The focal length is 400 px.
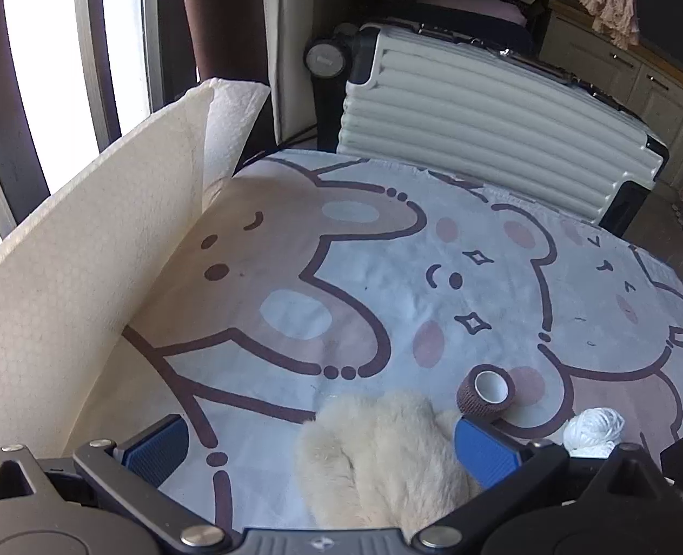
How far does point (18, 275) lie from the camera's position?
0.603ft

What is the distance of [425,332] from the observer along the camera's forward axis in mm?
356

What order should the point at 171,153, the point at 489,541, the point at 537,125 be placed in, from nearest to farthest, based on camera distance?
the point at 489,541, the point at 171,153, the point at 537,125

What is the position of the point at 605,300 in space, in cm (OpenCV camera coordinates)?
(33.8, 2.0, 43.4)

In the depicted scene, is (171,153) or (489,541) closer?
(489,541)

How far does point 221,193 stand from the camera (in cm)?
48.5

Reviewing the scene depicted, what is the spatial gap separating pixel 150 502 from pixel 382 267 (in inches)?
14.15

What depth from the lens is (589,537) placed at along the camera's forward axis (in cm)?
4.9

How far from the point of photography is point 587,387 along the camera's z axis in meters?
0.334

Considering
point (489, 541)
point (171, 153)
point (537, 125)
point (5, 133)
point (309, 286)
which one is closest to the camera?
point (489, 541)

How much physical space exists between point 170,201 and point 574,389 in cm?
42.3

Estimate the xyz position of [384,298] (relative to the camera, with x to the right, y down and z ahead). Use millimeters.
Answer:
(40, 19, 380)

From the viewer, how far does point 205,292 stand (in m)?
0.366

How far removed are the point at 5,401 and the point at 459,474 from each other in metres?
0.279

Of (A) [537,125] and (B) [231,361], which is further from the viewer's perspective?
(A) [537,125]

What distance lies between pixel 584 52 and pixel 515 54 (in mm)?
906

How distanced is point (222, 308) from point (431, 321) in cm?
19.2

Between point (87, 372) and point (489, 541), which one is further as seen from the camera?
point (87, 372)

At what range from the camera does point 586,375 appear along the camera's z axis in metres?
0.345

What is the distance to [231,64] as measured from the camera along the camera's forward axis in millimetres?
447

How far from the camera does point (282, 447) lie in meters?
0.267

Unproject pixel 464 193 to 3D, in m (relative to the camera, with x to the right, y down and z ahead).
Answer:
(0.168, -0.117, 0.525)

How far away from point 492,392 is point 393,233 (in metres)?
0.219
